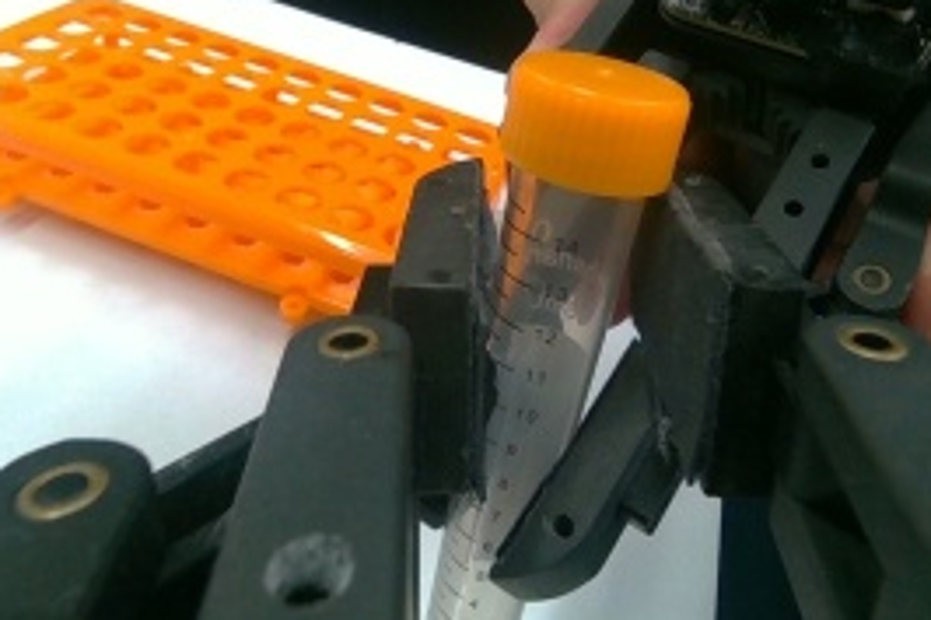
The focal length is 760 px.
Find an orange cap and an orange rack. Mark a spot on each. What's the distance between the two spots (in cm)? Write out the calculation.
Orange cap: pixel (593, 110), depth ≈ 7.6 cm
Orange rack: pixel (229, 152), depth ≈ 31.0 cm
Difference in the image plane ≈ 11.5 cm
Depth difference = 31.0 − 7.6 = 23.4 cm
Straight-line distance = √(difference in the image plane² + depth difference²) = √(11.5² + 23.4²) = 26.1 cm
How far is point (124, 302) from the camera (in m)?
0.299
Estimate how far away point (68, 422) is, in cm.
25.3
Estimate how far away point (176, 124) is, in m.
0.326
